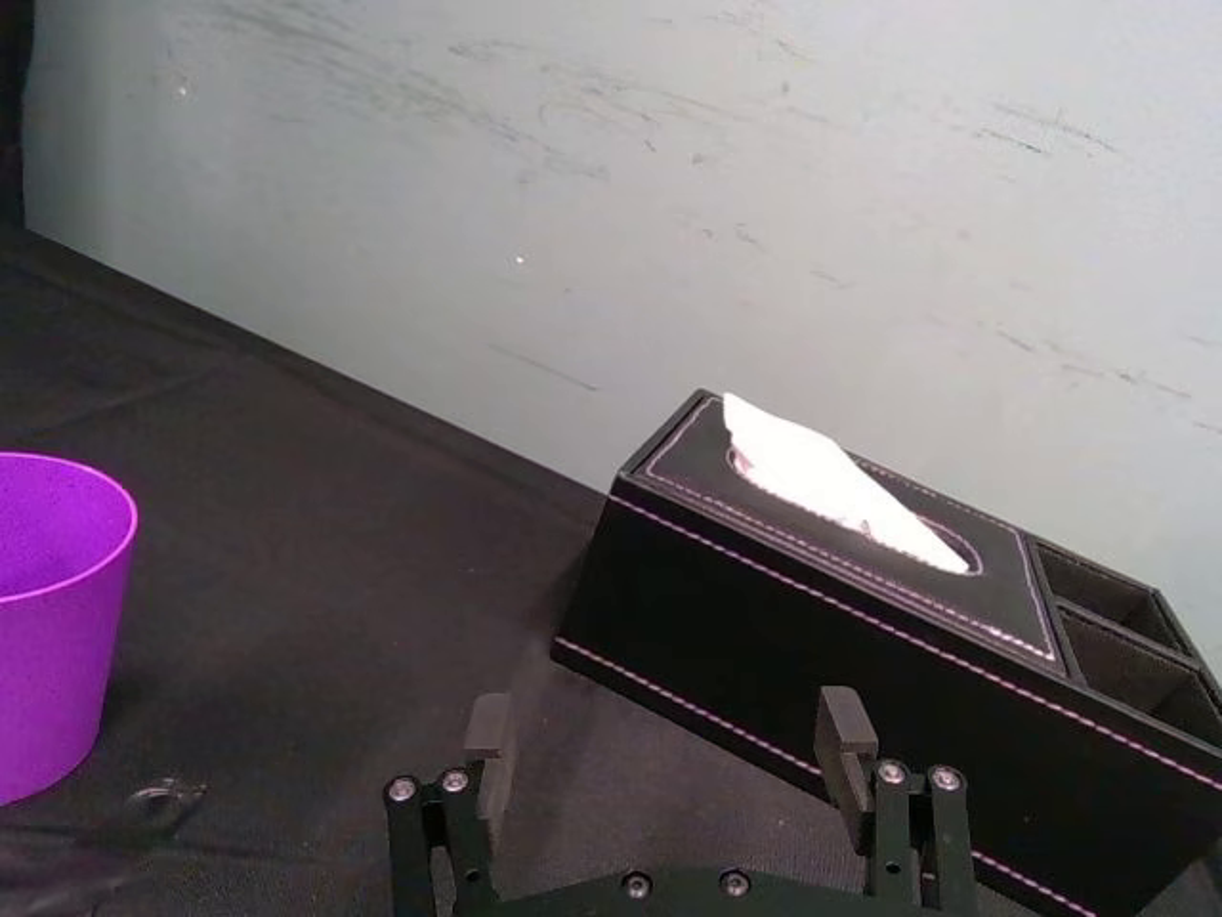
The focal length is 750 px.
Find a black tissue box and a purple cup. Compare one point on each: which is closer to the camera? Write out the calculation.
Black tissue box: pixel (860, 612), depth ≈ 26.4 cm
Purple cup: pixel (48, 612), depth ≈ 17.5 cm
Depths: 17.5 < 26.4
Closer: purple cup
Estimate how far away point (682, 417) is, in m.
0.342
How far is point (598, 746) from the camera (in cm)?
29.0
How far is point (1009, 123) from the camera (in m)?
0.540
